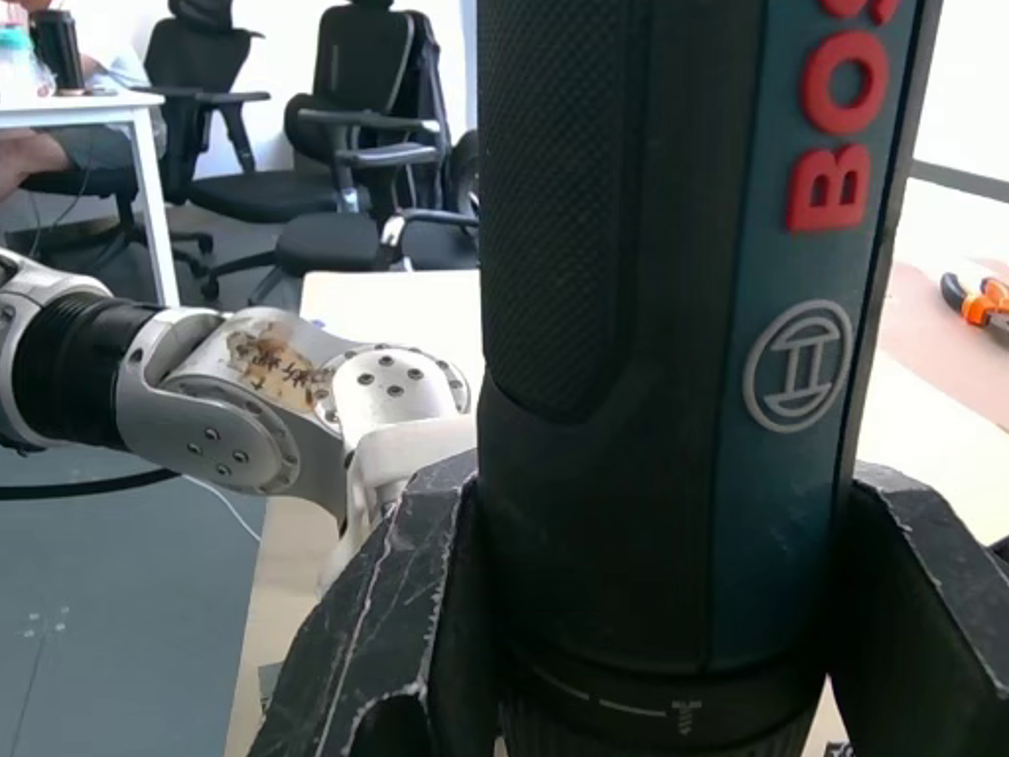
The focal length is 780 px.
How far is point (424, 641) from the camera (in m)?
0.059
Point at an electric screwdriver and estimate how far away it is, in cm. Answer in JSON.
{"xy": [704, 85], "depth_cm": 5.4}
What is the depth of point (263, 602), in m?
0.281
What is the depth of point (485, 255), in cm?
6.7
